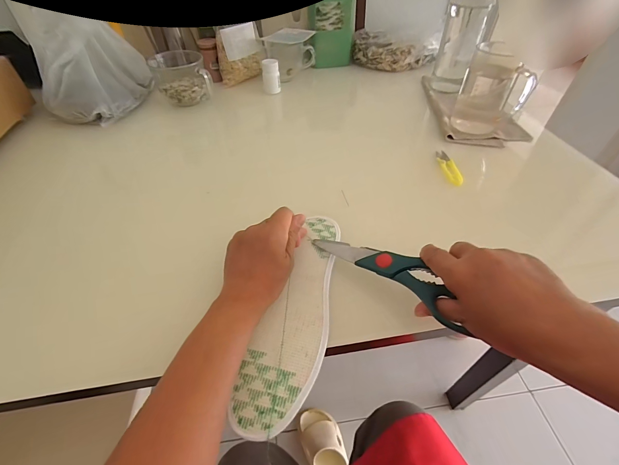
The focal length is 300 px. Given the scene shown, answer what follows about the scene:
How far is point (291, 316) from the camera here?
28.8 centimetres

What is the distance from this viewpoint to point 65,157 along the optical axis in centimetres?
55.7

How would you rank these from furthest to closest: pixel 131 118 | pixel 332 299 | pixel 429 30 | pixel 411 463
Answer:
1. pixel 429 30
2. pixel 131 118
3. pixel 411 463
4. pixel 332 299

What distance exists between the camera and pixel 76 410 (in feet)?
2.82

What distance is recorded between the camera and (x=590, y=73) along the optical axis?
1.30 meters

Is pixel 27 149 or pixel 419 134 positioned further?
pixel 419 134

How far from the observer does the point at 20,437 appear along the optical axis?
744mm

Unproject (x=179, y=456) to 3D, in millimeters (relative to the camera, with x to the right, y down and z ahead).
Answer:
(-79, 135, 179)

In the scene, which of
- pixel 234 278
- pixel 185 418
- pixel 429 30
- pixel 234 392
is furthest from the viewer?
pixel 429 30

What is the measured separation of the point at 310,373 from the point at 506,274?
0.17 metres

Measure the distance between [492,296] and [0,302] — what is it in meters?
0.70

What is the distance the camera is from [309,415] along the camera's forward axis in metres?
0.87

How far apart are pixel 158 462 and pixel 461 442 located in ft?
3.25

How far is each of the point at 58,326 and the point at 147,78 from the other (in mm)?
545

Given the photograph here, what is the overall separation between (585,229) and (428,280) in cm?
39.8

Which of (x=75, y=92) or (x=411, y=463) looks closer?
(x=411, y=463)

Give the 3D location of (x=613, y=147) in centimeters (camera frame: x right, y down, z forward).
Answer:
(140.8, -39.6, 136.9)

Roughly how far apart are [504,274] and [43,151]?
72.1 cm

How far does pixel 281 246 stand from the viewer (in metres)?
0.28

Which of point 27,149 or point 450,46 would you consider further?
point 450,46

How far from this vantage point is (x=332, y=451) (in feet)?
2.56

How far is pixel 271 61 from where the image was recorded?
634 millimetres

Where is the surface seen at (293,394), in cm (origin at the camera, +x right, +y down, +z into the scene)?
(-1.3, 13.4, 24.5)
